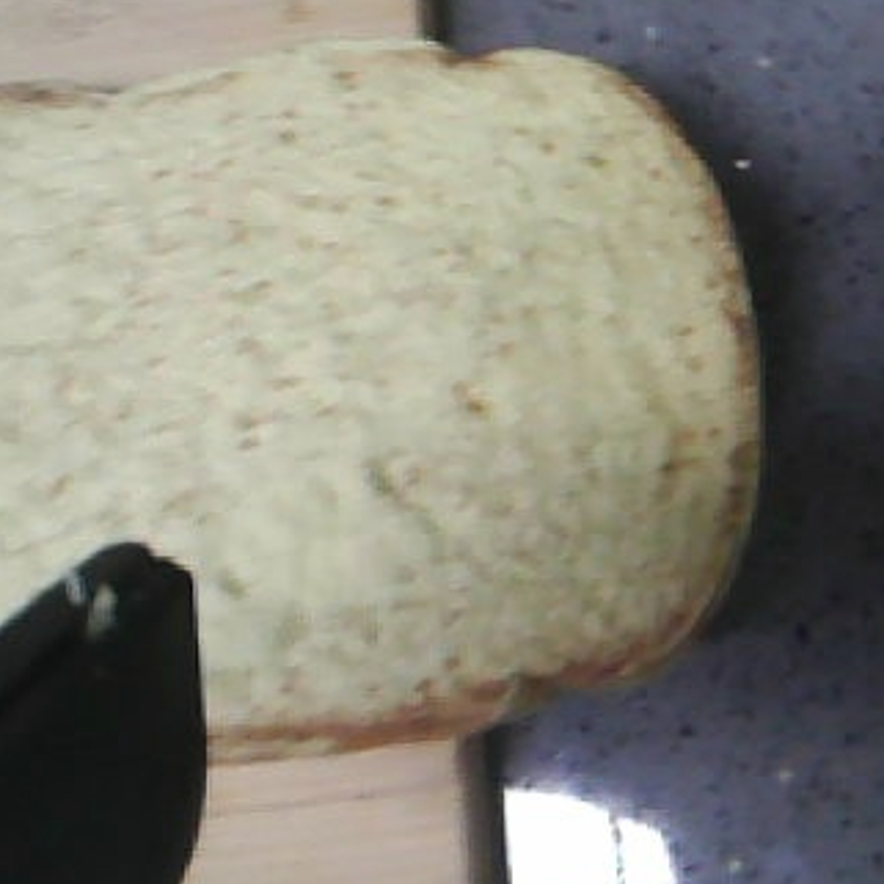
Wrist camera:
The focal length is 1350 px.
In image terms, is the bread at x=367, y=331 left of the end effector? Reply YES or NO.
YES
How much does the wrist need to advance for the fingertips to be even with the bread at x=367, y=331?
about 4.3 in
